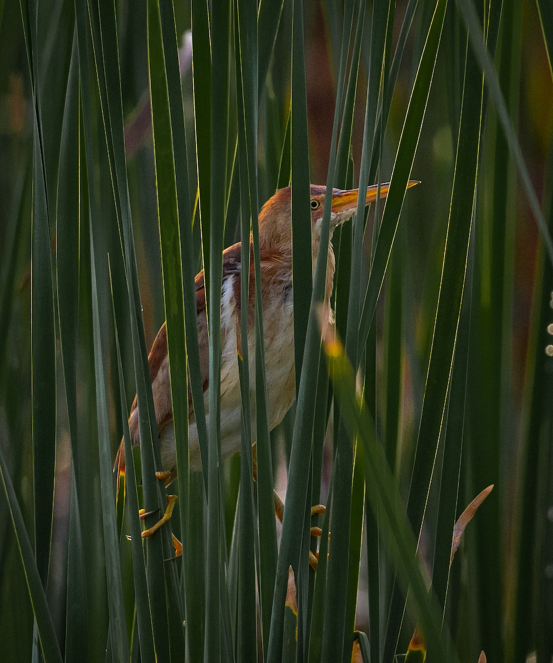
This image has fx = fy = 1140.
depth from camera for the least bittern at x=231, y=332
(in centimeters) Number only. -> 55
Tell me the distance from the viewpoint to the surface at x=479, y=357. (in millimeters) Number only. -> 450
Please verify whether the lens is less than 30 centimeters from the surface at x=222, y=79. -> no
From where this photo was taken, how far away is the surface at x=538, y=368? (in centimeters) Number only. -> 44
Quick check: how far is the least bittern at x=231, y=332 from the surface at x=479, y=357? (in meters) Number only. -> 0.14
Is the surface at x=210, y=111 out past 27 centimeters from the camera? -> yes
